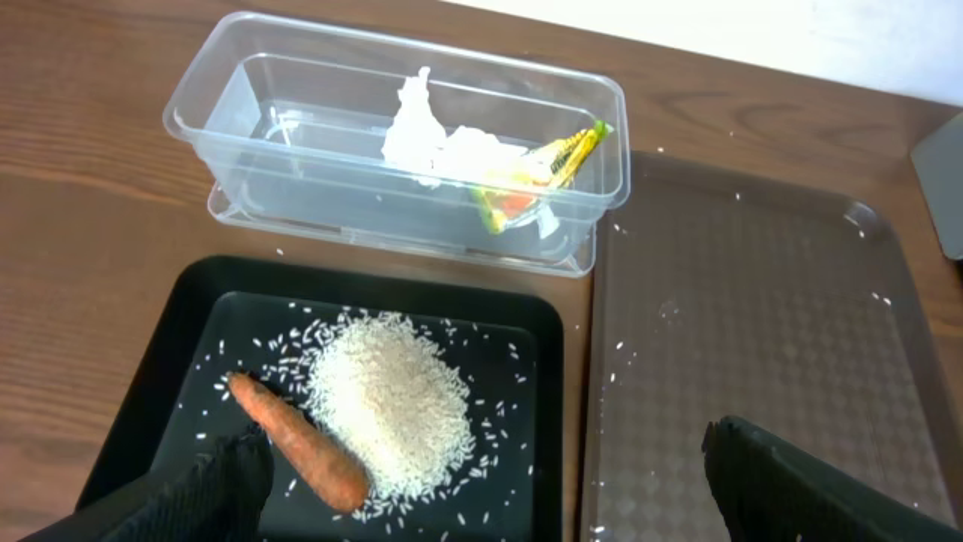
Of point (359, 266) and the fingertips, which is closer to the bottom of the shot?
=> the fingertips
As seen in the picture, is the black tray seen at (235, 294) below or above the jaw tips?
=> above
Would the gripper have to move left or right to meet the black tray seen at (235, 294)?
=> left
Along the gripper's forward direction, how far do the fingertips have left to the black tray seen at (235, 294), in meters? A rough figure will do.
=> 0.26
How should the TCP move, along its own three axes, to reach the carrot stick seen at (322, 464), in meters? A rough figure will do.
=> 0.10 left, 0.17 down and 0.15 forward
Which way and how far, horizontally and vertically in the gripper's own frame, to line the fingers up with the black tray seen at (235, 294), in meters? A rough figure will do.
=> 0.19 left and 0.11 down
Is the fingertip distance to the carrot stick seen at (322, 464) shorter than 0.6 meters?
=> yes
